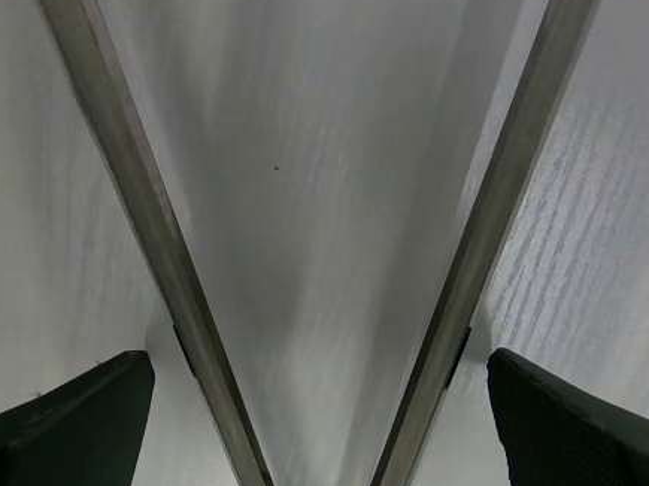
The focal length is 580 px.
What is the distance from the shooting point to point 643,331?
5.86 inches

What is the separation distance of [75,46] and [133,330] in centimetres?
6.8

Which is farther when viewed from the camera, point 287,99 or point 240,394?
point 240,394

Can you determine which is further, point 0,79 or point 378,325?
point 378,325

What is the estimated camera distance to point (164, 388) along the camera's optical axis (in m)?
0.153

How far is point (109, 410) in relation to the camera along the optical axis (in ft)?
0.389

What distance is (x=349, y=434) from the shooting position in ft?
0.521

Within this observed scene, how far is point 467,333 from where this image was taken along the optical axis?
148 millimetres

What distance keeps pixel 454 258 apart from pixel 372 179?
0.092ft

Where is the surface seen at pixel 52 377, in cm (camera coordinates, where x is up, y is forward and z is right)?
(-3.6, 15.2, -7.3)

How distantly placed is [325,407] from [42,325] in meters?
0.077

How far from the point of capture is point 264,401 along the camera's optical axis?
155mm

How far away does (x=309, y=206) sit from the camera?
5.39 inches

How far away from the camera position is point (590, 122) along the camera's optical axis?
0.132 m

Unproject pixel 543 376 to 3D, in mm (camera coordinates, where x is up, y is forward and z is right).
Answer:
(-28, 121, 46)

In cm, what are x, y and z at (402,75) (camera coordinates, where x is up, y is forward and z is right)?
(3.6, 12.8, 1.6)

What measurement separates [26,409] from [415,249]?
0.090 meters

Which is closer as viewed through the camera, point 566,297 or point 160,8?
point 160,8

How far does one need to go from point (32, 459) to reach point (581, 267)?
0.410ft

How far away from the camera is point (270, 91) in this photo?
128mm

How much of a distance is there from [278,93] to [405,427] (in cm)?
9.4
